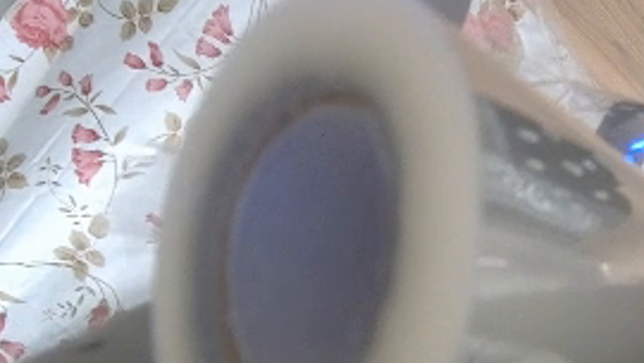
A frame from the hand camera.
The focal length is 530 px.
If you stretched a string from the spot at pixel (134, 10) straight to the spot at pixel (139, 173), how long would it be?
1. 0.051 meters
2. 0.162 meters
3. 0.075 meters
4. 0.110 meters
2
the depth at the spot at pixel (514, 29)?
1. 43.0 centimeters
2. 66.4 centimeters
2
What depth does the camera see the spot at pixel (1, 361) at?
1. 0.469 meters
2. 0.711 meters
2
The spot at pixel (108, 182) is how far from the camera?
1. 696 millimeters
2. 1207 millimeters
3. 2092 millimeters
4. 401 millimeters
1
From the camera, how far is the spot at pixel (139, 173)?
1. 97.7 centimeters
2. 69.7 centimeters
2
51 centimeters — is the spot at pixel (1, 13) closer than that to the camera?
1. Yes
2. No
2
